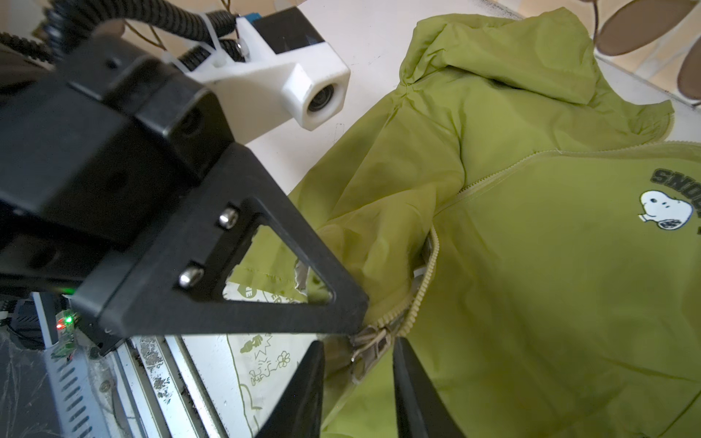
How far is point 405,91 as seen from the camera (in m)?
0.356

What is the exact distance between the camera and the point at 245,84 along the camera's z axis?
10.1 cm

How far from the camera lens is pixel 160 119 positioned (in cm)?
6.3

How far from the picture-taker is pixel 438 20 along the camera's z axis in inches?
11.38

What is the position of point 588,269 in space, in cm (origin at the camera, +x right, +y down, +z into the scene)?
(21.5, 5.0, 23.0)

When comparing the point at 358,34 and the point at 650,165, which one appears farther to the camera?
the point at 358,34

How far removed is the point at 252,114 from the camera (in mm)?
114

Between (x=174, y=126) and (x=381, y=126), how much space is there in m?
0.301

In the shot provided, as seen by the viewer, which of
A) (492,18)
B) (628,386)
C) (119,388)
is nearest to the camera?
(628,386)

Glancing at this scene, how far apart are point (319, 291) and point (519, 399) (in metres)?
0.233

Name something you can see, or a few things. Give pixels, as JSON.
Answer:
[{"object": "zipper", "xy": [424, 288]}]

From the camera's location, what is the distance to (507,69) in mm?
293

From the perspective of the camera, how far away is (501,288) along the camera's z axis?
0.260 meters

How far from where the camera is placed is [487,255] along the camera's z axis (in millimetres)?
276

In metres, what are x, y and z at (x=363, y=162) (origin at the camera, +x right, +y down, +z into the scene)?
(0.006, -0.061, 0.311)

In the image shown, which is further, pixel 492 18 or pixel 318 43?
pixel 492 18

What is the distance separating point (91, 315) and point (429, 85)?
37.7 cm
